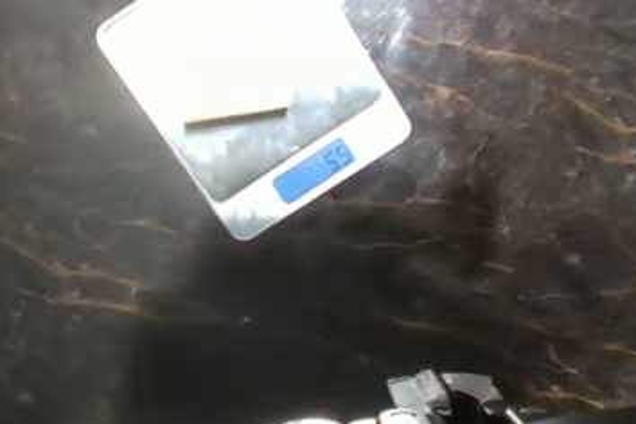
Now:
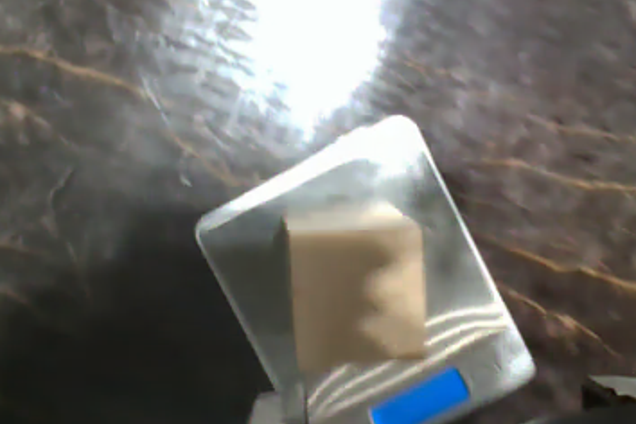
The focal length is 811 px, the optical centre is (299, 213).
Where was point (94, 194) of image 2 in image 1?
[8, 16]
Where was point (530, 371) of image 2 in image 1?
[406, 134]
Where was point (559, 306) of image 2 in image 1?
[429, 77]
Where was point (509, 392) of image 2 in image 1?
[393, 159]
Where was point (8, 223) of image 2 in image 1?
out of view
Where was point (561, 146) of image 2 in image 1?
out of view
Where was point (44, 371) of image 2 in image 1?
out of view
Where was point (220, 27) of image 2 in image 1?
out of view
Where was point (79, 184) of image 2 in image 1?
out of view
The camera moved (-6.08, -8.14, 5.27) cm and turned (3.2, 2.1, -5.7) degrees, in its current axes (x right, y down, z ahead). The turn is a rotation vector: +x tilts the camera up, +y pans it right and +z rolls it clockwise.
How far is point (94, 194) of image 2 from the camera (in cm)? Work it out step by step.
Same point in image 1: (8, 16)
Lens distortion: small
With the camera's turn undone = (8, 16) rotated by (-3.2, -2.1, 5.7) degrees = (-3, 32)
Disparity in y = 32 − 194 = -162 px
Pixels from centre = 32 − 213 = -181 px
Depth = (focal length × move down − pixels from centre × move ahead) / disparity = (811 × (-8.14) − (-181) × 5.27) / (-162) = (-6601.54 − (-953.87)) / (-162) = -5647.67 / (-162) = 34.9 cm
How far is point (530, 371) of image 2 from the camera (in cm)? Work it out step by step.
Same point in image 1: (406, 134)
Lens distortion: small
With the camera's turn undone = (406, 134) rotated by (-3.2, -2.1, 5.7) degrees = (381, 189)
Disparity in y = 189 − 371 = -182 px
Pixels from centre = 189 − 213 = -24 px
Depth = (focal length × move down − pixels from centre × move ahead) / disparity = (811 × (-8.14) − (-24) × 5.27) / (-182) = (-6601.54 − (-126.48)) / (-182) = -6475.06 / (-182) = 35.6 cm
